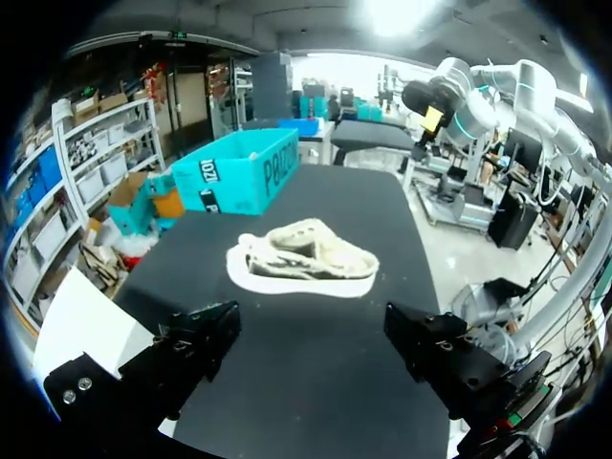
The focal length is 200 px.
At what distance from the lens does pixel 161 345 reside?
51 mm

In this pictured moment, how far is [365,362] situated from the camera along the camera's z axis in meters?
0.24

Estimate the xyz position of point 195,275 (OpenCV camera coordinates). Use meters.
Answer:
(-0.239, 0.083, 0.361)

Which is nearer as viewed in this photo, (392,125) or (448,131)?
(448,131)

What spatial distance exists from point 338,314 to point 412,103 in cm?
42.6

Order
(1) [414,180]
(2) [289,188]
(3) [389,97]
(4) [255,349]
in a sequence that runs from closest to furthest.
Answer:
(4) [255,349] → (2) [289,188] → (3) [389,97] → (1) [414,180]

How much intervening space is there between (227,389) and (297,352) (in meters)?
0.12

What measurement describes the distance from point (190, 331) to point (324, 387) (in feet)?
0.77

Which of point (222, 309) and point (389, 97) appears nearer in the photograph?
point (222, 309)

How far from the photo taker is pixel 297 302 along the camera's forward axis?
323mm

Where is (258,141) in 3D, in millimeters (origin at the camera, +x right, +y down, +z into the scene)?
(-222, -394, 761)

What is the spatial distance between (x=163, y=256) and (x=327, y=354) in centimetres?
43.1

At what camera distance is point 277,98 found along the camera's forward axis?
1.43m

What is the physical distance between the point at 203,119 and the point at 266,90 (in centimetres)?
205.2

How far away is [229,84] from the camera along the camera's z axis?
273.6 cm

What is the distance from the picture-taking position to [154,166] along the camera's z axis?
5.544 feet

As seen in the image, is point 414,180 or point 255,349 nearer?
point 255,349

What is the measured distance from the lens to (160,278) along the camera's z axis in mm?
346

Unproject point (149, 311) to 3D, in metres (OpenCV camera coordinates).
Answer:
(-0.319, 0.150, 0.281)

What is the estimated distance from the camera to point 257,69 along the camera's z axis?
126.0 cm

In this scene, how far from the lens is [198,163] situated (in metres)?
0.44

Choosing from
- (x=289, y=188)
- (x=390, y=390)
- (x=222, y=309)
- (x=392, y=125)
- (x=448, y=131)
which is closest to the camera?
(x=222, y=309)

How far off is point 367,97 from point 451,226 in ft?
11.94
